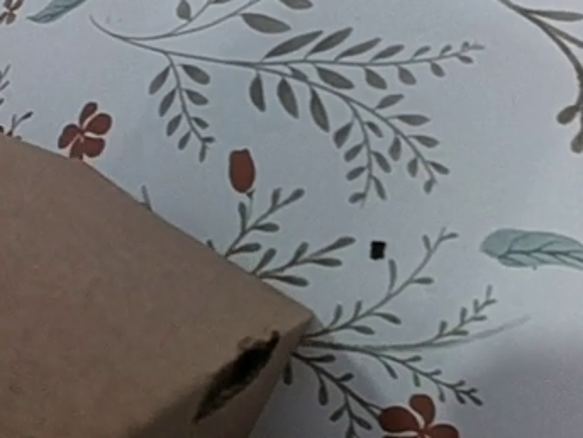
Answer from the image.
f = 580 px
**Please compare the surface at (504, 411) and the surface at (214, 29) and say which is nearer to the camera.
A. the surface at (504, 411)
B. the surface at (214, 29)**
A

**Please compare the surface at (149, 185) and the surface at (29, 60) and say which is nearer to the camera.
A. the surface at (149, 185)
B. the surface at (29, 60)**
A

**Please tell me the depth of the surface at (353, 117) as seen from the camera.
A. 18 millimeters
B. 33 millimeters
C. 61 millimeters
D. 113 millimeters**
D

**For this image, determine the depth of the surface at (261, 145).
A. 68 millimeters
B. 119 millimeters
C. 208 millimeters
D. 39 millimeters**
B

